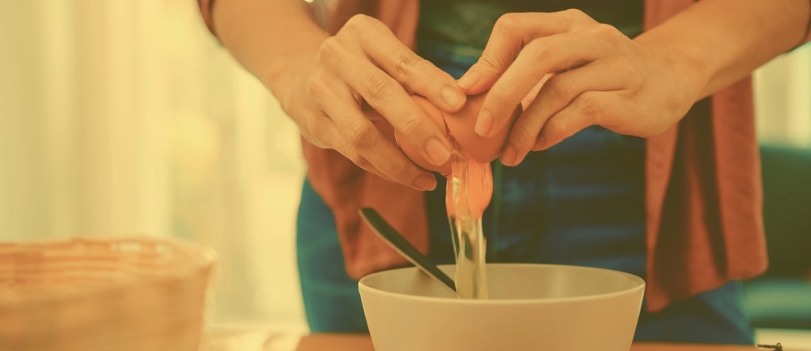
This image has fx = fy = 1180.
| real length of the cracked eggshell at <459, 132> | 5.9 cm. |
| the cracked eggshell at <459, 132> width (real) | 3.9 cm. |
